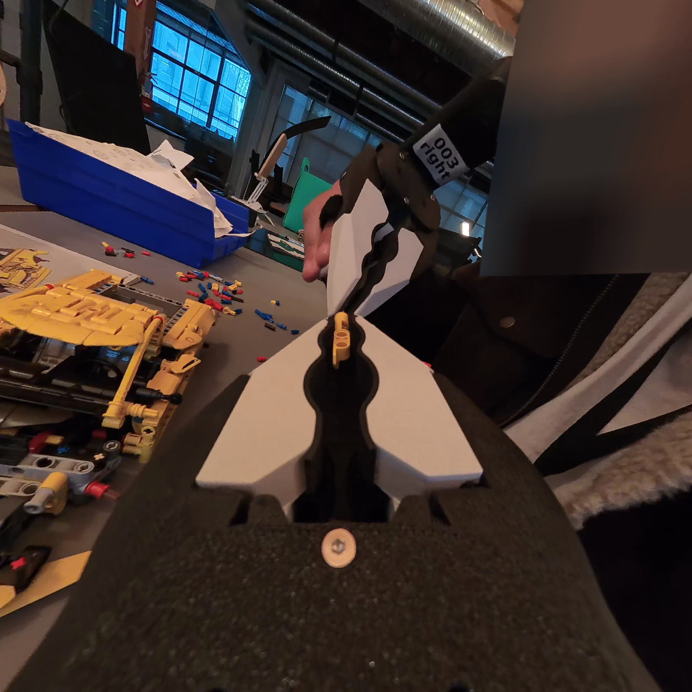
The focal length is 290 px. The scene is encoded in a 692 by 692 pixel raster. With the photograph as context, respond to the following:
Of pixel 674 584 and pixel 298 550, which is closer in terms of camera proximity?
pixel 298 550

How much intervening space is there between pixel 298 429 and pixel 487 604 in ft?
0.163

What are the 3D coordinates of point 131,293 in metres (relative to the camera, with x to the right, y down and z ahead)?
(-0.200, -0.049, 0.271)

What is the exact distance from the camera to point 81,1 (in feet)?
12.297

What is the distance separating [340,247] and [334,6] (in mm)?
5845

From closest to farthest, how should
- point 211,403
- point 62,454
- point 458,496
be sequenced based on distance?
point 458,496 < point 211,403 < point 62,454

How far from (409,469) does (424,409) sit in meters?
0.020

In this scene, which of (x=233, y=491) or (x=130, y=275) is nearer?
(x=233, y=491)

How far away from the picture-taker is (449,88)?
417.0cm

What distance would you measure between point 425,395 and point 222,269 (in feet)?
1.781

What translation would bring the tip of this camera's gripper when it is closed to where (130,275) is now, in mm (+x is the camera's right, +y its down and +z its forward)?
(-276, -76, 220)

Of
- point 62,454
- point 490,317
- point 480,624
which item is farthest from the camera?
point 490,317

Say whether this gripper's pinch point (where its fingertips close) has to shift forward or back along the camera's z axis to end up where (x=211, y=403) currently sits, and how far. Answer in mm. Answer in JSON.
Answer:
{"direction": "back", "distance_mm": 69}

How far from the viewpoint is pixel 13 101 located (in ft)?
10.290

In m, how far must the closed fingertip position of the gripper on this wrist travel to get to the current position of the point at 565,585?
0.123

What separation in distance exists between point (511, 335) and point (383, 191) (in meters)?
0.191

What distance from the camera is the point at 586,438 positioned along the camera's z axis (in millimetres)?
222

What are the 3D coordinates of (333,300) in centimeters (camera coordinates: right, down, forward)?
(-0.7, -2.6, 16.2)

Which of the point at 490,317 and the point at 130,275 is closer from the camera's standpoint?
the point at 490,317

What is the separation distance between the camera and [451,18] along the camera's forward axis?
2.621m

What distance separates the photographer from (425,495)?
0.063 meters

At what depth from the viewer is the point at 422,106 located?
4.483 meters

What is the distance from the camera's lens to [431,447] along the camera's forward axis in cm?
7.2

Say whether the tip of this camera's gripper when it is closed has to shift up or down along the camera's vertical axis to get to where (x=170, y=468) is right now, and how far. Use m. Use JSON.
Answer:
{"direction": "down", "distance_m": 0.042}

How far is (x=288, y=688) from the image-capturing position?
1.44 inches

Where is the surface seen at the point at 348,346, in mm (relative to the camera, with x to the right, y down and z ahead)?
(1, 0, 126)

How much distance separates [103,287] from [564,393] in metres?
0.413
